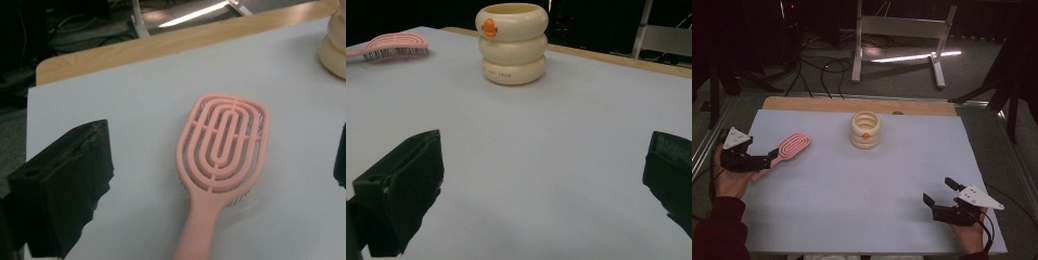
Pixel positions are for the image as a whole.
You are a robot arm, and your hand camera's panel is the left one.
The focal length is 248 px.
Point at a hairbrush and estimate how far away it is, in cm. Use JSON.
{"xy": [221, 145], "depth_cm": 21.7}
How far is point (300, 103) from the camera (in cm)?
29.2
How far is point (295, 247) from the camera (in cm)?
18.7
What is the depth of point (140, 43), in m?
0.415
